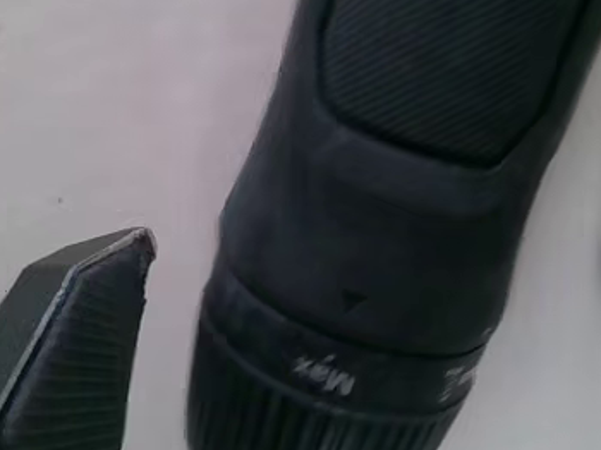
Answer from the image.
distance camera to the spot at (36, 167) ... 0.110 m
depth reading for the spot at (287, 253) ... 0.084 m
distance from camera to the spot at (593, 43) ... 0.074 m
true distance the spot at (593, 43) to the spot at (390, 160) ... 0.027 m
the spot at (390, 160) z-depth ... 0.076 m
